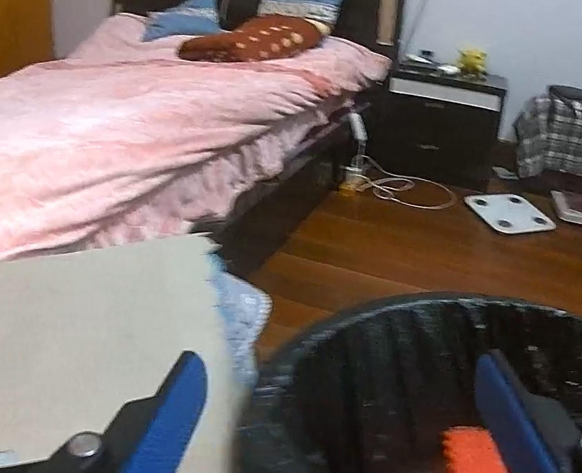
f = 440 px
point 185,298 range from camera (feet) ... 1.2
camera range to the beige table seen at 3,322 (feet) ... 1.1
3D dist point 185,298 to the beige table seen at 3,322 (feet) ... 0.6
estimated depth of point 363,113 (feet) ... 5.8
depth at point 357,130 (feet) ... 5.4
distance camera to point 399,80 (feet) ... 5.6
